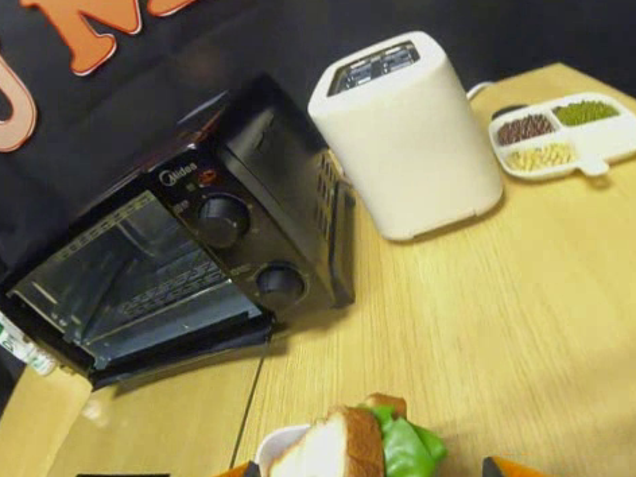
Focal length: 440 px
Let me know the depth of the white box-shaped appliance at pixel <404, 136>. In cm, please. It's about 32.5 cm away.
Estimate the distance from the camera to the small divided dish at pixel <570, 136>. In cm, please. The camera is 36.3 cm from the small divided dish at pixel <570, 136>.
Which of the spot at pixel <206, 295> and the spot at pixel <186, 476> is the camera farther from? I'd go with the spot at pixel <206, 295>.
